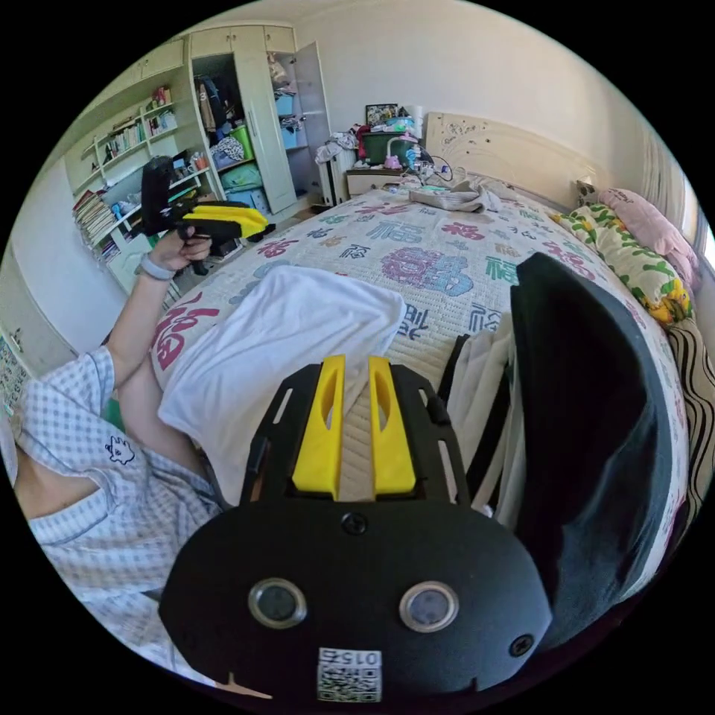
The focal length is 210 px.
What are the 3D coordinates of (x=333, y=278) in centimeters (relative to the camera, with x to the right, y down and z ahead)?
(-4.3, -16.0, 38.2)

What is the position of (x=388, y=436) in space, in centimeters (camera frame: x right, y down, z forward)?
(1.2, 2.7, 7.3)

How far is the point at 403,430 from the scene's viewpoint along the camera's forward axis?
0.075 metres

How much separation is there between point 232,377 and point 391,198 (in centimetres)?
106.8

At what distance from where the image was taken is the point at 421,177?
1.185 meters

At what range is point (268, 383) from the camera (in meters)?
0.276

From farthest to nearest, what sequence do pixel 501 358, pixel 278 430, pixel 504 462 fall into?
pixel 501 358 → pixel 504 462 → pixel 278 430

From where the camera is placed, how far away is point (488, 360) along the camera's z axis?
203 mm

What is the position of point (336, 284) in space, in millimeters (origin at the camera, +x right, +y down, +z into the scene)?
(-37, -146, 377)

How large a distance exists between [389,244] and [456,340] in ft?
1.179

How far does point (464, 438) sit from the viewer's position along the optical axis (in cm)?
17.1

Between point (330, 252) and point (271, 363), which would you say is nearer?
point (271, 363)

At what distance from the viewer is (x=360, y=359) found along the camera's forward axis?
30.9 centimetres

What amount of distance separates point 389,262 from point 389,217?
35.6cm

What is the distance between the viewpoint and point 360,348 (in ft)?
1.042

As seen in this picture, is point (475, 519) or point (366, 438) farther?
point (366, 438)

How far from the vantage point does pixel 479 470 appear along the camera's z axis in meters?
0.134

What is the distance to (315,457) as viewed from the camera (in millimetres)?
66

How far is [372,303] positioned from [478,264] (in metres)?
0.307

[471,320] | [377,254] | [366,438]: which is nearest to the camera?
[366,438]

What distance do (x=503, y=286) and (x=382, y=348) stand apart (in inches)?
12.81

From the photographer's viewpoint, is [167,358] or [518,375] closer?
[518,375]

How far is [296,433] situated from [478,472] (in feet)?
0.472
